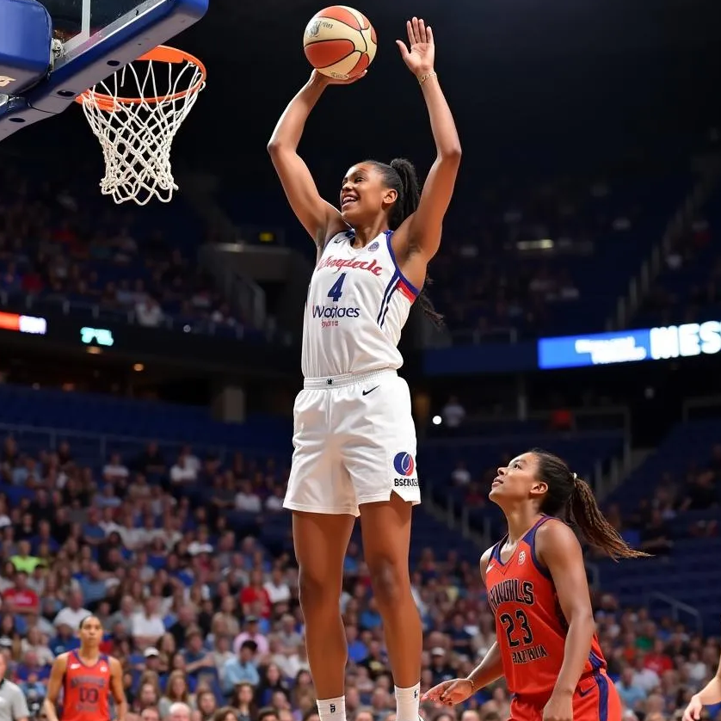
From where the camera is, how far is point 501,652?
567 centimetres

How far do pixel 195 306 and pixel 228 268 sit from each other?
222cm

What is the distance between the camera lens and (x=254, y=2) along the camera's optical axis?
77.3 feet

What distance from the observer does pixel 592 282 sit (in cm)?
2856

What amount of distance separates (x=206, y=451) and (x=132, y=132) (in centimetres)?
1681

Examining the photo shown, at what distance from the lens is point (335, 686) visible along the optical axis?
5.43m

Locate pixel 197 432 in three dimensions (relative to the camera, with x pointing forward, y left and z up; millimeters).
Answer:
(26146, 3091, -1363)

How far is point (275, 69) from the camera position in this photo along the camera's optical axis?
27.5 m

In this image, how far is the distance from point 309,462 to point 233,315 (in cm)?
2273

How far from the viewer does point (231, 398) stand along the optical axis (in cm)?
2833

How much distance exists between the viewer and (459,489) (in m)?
26.5

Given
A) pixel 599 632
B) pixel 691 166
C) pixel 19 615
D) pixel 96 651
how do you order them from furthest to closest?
pixel 691 166 > pixel 599 632 > pixel 19 615 > pixel 96 651

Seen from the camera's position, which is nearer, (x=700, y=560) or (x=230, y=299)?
(x=700, y=560)

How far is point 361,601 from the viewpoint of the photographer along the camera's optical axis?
19408 mm

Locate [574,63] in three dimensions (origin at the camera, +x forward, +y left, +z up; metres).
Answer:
(28.48, -4.42, 6.15)

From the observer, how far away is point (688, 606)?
22476 mm

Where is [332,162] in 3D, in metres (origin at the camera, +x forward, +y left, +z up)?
(31.42, 0.64, 4.51)

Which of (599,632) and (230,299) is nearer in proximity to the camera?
(599,632)

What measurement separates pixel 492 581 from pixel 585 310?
22.8 meters

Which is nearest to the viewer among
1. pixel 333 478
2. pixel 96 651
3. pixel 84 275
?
pixel 333 478

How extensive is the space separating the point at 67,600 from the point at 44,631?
866 millimetres

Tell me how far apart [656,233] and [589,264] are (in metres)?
1.61

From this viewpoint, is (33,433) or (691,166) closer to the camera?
(33,433)
